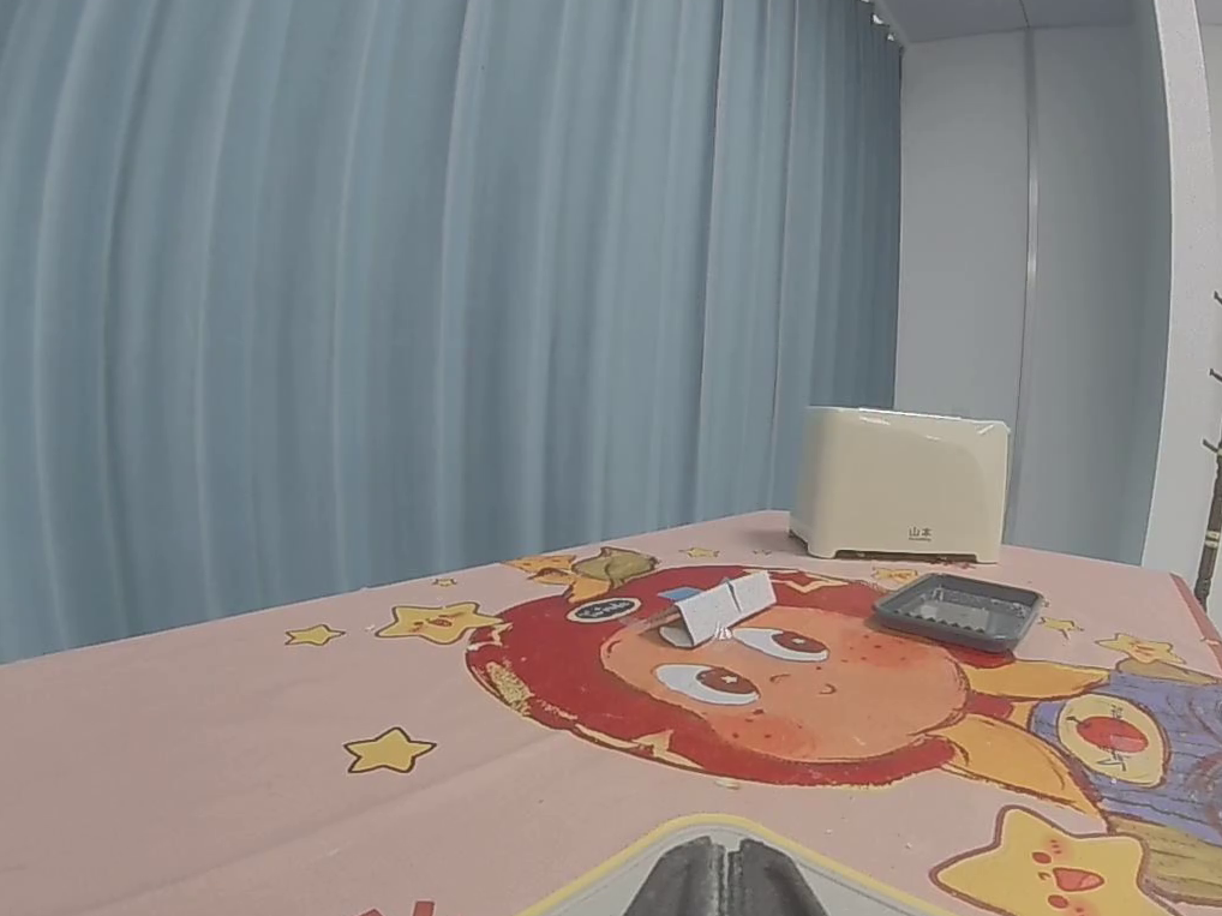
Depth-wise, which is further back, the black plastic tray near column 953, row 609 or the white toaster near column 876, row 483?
The white toaster
